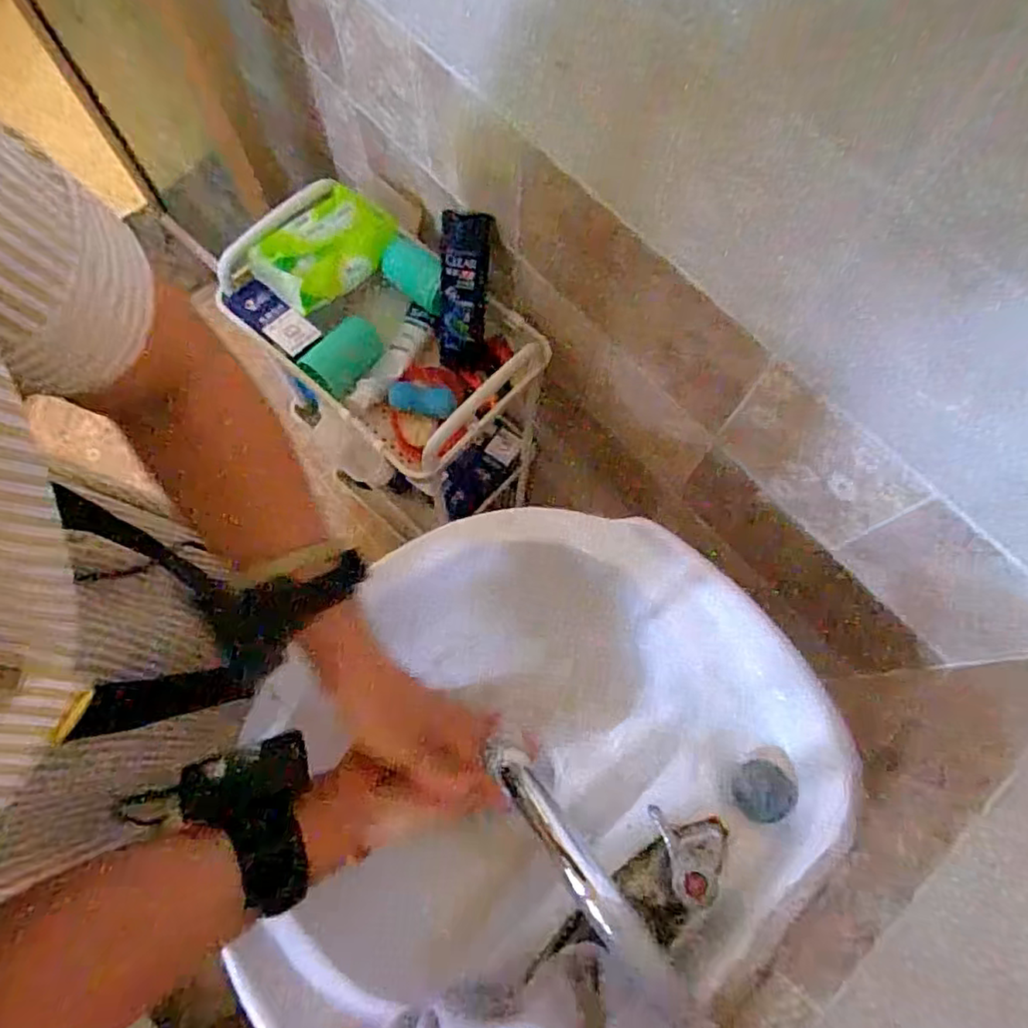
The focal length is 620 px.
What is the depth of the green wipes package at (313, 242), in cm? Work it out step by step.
Edges: (271, 290), (383, 210)
Actual size ≈ 16.5 cm
Apparent size = √((383 − 271)² + (290 − 210)²) = 138 px
Distance = focal length × actual size ÷ apparent size = 620 × 16.5 ÷ 138 = 74.1 cm
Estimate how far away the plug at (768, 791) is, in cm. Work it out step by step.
Edges: (730, 791), (798, 791)
Actual size ≈ 5.1 cm
Apparent size = 798 − 730 = 68 px
Distance = focal length × actual size ÷ apparent size = 620 × 5.1 ÷ 68 = 46.5 cm
